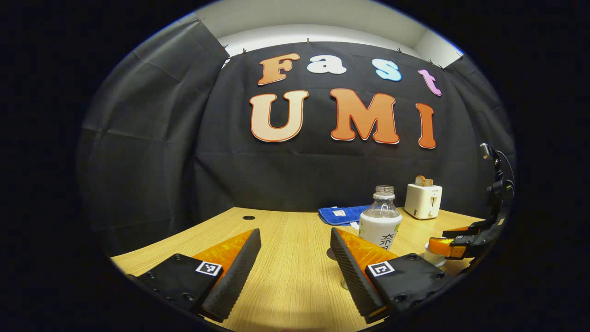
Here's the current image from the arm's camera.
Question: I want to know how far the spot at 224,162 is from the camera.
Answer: 75.5 centimeters

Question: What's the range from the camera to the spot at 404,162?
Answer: 62.4 centimeters

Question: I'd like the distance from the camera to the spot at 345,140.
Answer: 66.1 centimeters

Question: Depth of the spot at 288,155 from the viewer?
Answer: 69.6 centimeters

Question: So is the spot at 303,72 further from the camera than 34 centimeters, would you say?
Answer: Yes

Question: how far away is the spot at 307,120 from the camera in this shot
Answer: 68.4 centimeters

